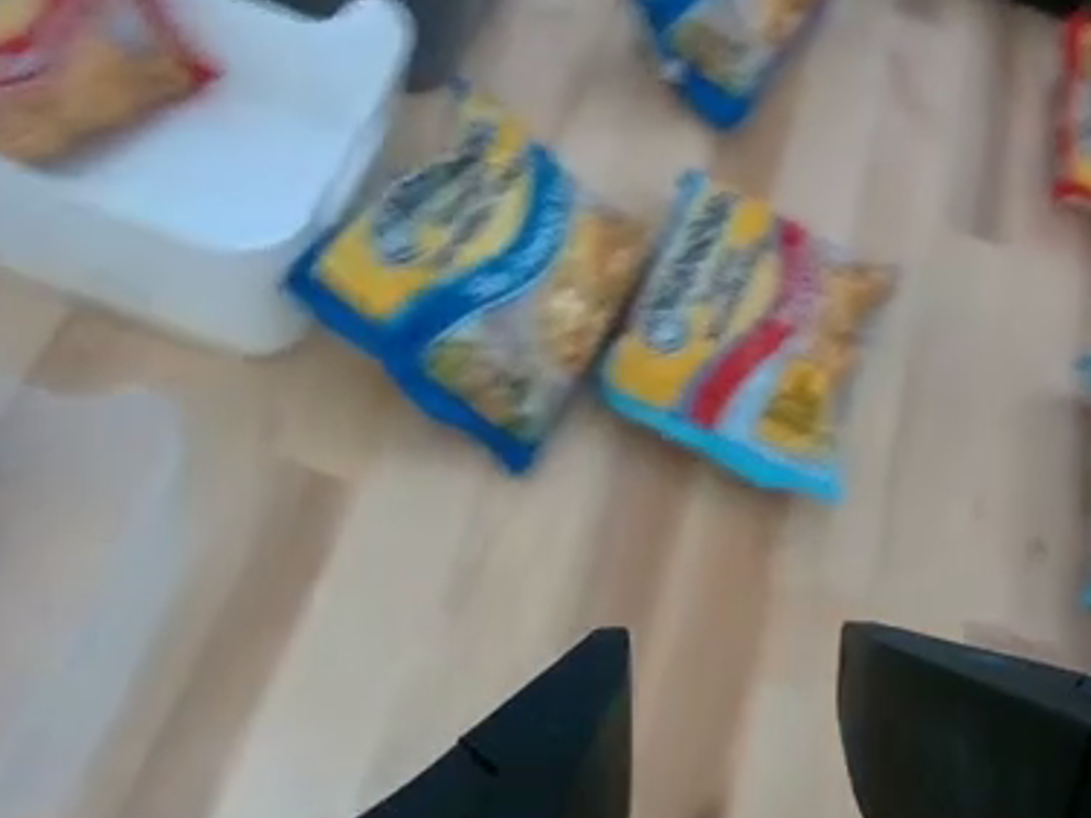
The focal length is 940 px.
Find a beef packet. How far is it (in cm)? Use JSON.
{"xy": [732, 364], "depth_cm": 40.4}
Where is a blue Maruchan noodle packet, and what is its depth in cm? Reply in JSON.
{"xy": [474, 279], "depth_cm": 36.9}
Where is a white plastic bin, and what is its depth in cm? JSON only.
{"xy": [280, 155], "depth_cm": 42.2}
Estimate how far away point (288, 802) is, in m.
0.32
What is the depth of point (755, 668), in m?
0.38
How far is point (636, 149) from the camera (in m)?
0.49
